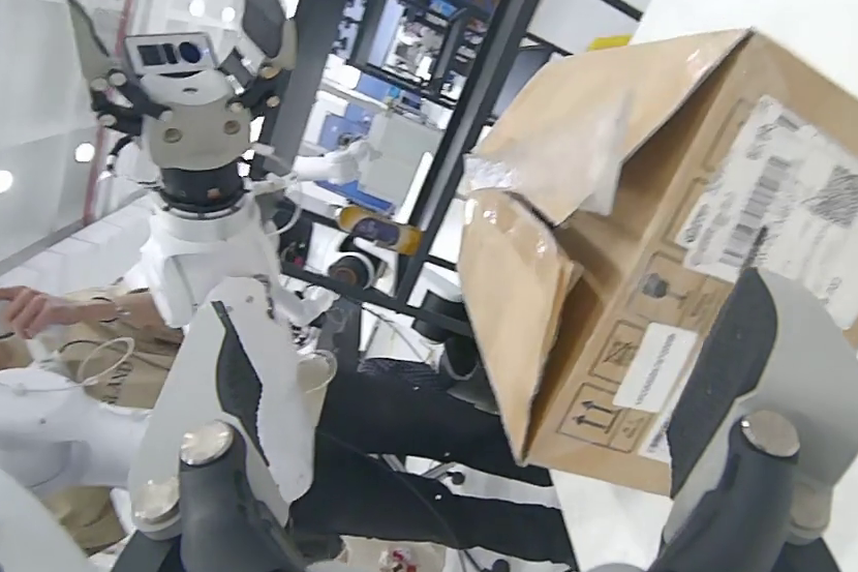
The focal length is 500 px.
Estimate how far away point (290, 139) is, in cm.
97.0
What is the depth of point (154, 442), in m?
0.08
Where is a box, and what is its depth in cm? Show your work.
Pixel: (725, 155)
Edges: (520, 457), (798, 60)
Apparent size = √((798 − 520)² + (457 − 60)²) = 485 px
True size ≈ 24.2 cm
Depth = focal length × true size ÷ apparent size = 500 × 24.2 ÷ 485 = 24.9 cm
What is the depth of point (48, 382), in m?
0.53
